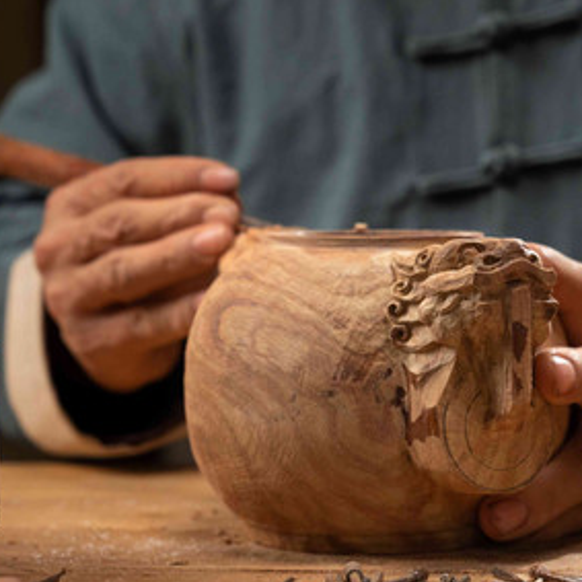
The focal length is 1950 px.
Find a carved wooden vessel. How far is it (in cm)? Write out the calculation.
Pixel: (371, 385)
Edge pixels: (190, 418), (556, 332)
Size in pixels = sqrt((556 - 190)^2 + (418 - 332)^2) = 376 px
Physical size: about 16.5 cm
Distance = focal length * physical size / size in pixels = 1950 * 16.5 / 376 = 85.6 cm
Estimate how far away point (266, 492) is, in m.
0.88
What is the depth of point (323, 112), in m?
1.28
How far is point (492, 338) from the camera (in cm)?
83.1
